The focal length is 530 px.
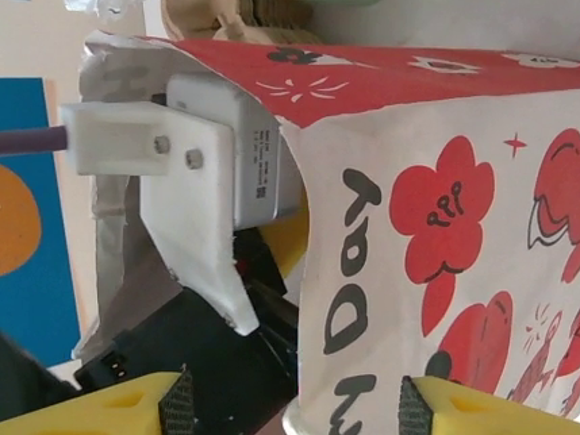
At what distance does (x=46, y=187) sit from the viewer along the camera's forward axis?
756 millimetres

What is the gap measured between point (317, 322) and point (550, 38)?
10.73 inches

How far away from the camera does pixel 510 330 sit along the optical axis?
7.69 inches

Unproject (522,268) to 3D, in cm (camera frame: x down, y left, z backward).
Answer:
(1.8, -8.2, -18.7)

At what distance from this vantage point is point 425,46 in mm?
379

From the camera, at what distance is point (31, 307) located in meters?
0.748

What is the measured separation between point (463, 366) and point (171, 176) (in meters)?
0.111

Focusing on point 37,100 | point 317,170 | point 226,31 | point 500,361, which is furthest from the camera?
point 37,100

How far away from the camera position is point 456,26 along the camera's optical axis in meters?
0.357

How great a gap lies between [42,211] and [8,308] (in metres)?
0.141

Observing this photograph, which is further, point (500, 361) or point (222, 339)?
point (500, 361)

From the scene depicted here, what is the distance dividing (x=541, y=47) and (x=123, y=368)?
29.2cm

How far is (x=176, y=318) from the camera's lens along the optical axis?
6.80 inches

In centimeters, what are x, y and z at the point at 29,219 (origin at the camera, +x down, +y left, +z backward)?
(0.3, 36.7, -74.3)

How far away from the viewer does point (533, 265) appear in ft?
0.636

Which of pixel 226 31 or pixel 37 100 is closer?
pixel 226 31

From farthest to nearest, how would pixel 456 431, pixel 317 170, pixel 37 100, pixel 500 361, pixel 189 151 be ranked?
pixel 37 100, pixel 500 361, pixel 189 151, pixel 317 170, pixel 456 431

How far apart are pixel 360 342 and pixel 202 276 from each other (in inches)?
2.32

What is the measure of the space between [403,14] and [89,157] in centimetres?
30.5

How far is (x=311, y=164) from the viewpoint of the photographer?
107 millimetres

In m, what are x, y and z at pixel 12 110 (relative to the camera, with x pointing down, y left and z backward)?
(-0.148, 0.382, -0.725)

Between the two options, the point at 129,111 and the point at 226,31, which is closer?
the point at 129,111

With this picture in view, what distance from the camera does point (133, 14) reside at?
32.43 inches
